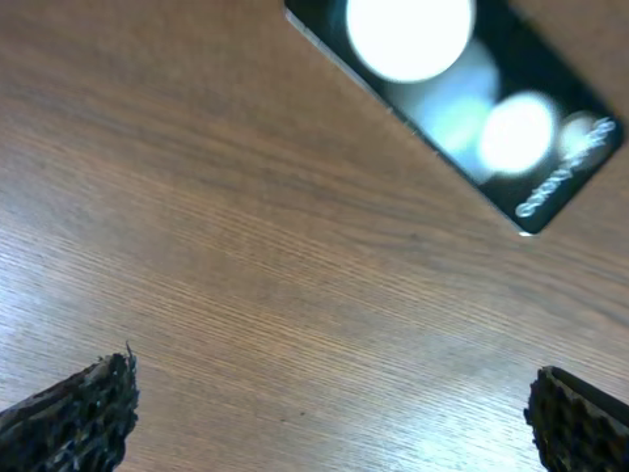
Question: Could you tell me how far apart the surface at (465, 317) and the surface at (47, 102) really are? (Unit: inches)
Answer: Looks like 9.1 inches.

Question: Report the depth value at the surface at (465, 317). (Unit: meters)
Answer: Estimated at 0.223 meters.

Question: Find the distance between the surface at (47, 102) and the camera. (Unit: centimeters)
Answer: About 20.4 centimeters from the camera.

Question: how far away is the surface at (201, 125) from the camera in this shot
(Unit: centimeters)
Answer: Estimated at 20.5 centimeters.

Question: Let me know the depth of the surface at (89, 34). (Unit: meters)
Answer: Close to 0.197 meters.

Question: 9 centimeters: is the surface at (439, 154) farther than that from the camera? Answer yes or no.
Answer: yes

